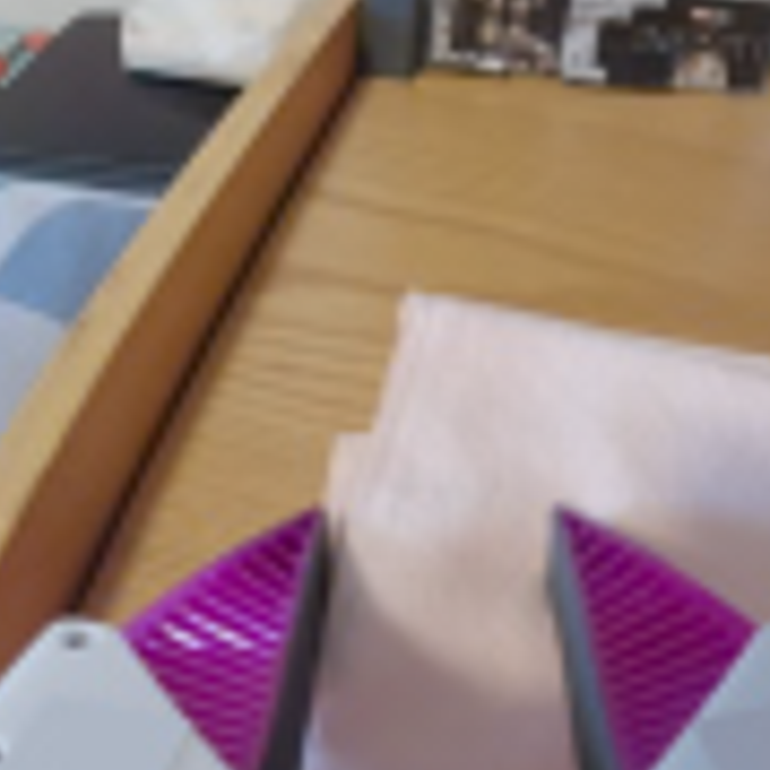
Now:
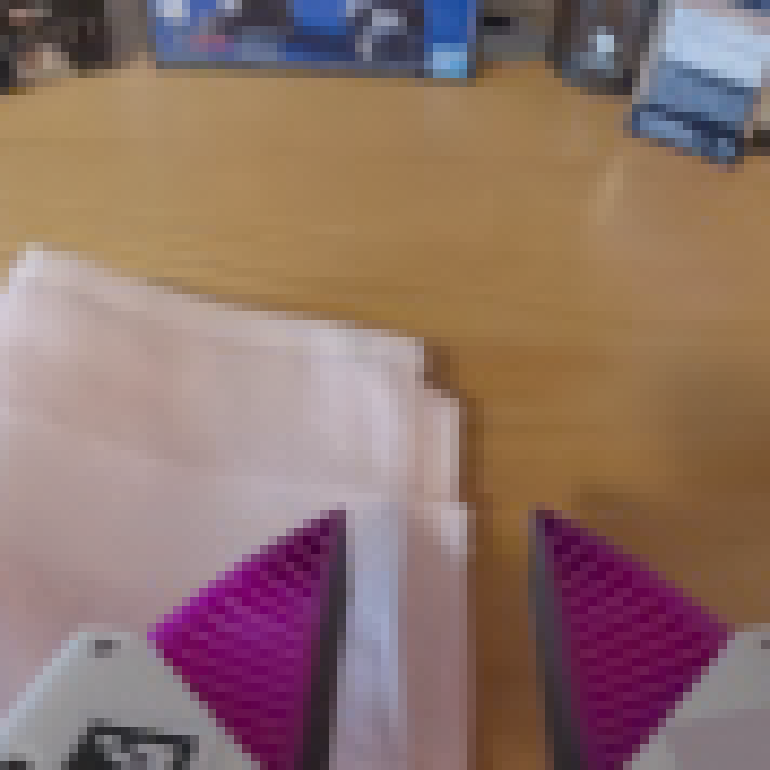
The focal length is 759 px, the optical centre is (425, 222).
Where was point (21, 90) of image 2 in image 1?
[663, 92]
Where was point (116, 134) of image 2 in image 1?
out of view
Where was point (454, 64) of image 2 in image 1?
out of view
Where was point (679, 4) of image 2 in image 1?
out of view
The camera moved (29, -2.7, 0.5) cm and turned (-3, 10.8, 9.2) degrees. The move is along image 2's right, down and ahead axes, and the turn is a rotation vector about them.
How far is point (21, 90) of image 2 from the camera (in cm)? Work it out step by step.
Same point in image 1: (663, 92)
Lens distortion: too large to triangulate
Depth: about 41.0 cm
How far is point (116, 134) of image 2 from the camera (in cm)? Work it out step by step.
Same point in image 1: out of view, so can't triangulate
Depth: about 38.9 cm
